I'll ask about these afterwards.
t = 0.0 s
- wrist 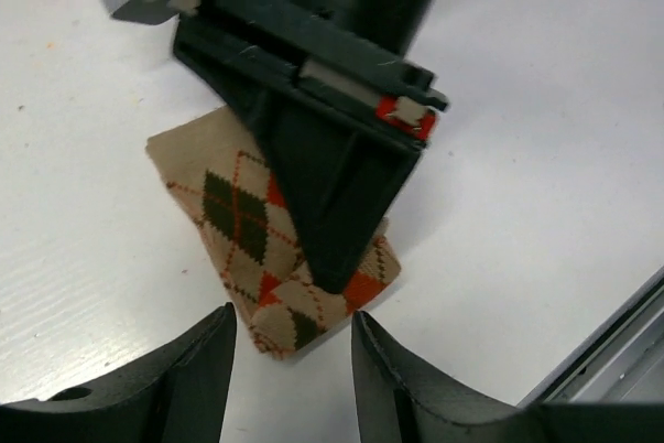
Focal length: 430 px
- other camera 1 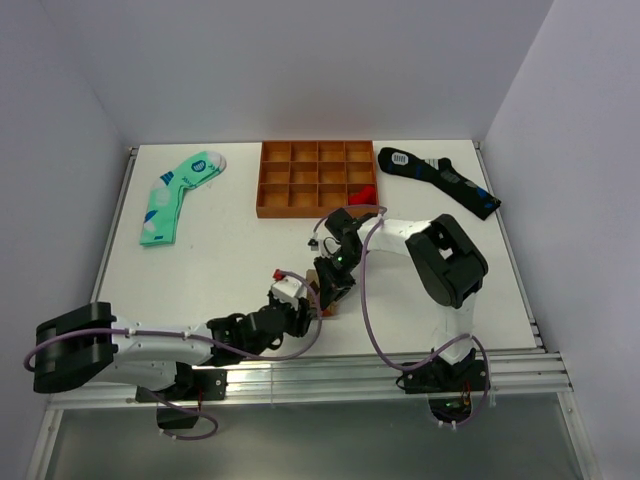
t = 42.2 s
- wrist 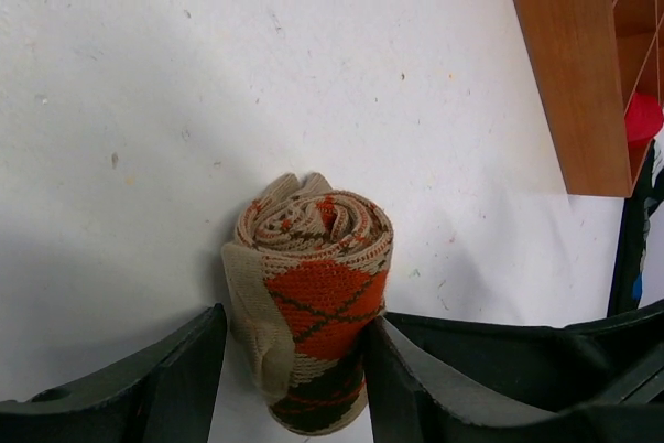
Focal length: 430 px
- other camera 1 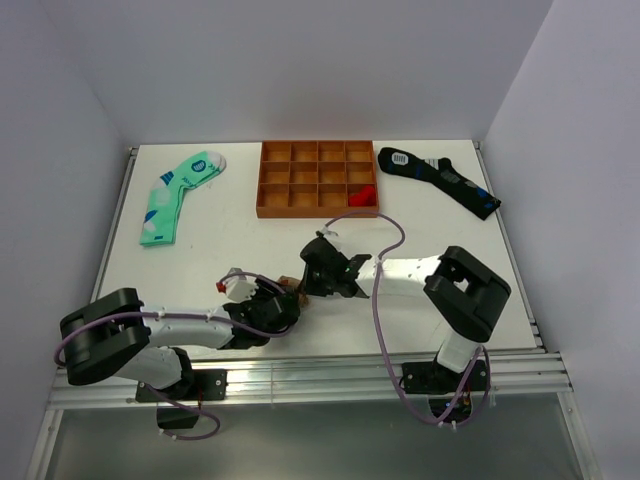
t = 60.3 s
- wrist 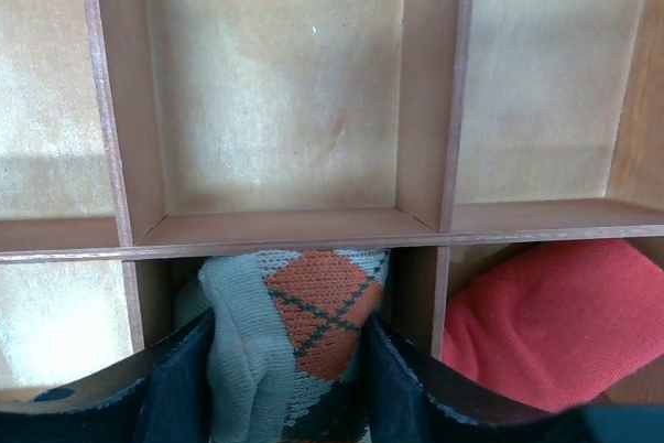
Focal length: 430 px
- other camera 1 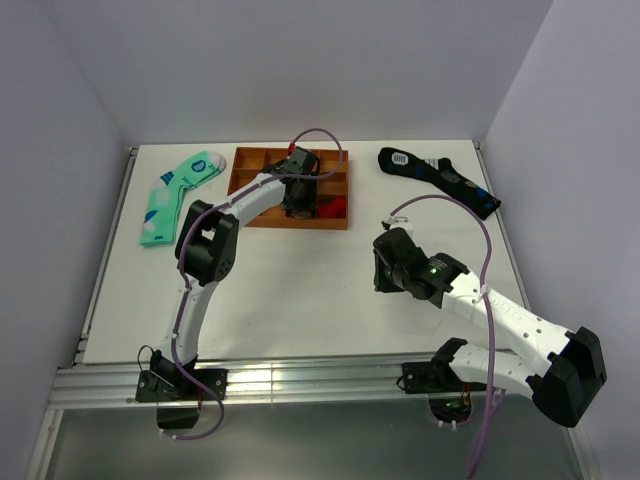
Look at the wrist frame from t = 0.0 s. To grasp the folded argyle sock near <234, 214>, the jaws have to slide left.
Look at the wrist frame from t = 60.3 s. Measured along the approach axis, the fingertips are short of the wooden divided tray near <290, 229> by 0.3 inches.
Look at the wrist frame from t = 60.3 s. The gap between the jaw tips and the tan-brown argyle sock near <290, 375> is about 1.4 inches.
